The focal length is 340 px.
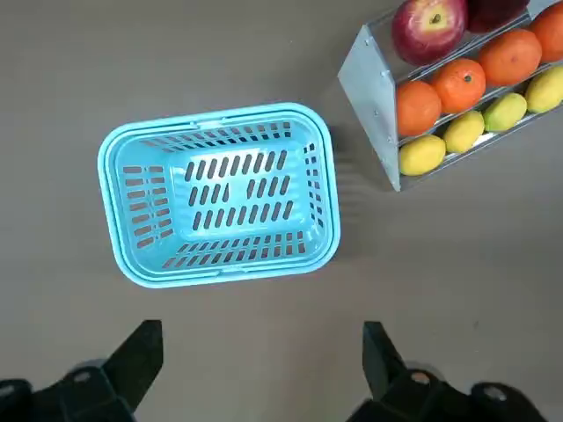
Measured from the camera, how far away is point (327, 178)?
18.10 inches

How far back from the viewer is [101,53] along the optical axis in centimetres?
61.8

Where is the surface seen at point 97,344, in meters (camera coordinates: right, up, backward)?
(-0.380, -0.263, -0.692)

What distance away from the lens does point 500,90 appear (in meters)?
0.558

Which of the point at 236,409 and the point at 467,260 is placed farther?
the point at 236,409

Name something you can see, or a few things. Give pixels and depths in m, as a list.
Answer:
- basket (221, 118): 0.455 m

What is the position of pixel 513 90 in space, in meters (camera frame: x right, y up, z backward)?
(0.405, 0.222, -0.595)

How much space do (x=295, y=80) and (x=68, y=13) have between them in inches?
16.81

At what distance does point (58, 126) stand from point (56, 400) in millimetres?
690

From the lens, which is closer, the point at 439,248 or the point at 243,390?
the point at 439,248

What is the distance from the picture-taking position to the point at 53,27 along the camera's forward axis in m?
0.615

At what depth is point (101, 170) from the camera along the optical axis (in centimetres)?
46.4

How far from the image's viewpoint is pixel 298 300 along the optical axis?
67.0 centimetres

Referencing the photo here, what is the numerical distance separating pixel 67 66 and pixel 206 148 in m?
0.300

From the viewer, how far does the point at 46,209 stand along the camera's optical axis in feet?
2.159

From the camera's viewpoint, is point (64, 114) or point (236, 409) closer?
point (64, 114)

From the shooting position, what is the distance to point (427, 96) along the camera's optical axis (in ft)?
1.493

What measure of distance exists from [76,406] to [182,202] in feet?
1.930
